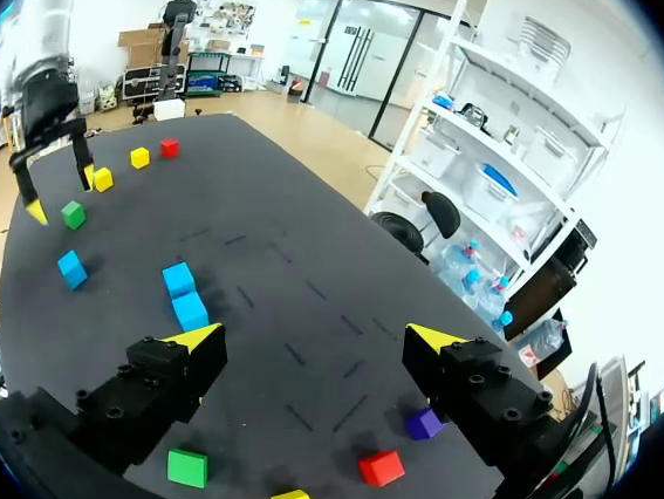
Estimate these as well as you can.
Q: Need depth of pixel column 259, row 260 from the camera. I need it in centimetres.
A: roughly 32.5 cm
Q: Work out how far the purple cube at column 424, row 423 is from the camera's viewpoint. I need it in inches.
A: roughly 8.0 in
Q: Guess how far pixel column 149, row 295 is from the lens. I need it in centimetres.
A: roughly 22.7 cm
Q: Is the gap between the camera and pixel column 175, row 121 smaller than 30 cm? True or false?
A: false
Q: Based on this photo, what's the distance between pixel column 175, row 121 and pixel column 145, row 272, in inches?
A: roughly 21.6 in
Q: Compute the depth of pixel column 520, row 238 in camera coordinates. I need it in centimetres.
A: roughly 122.1 cm
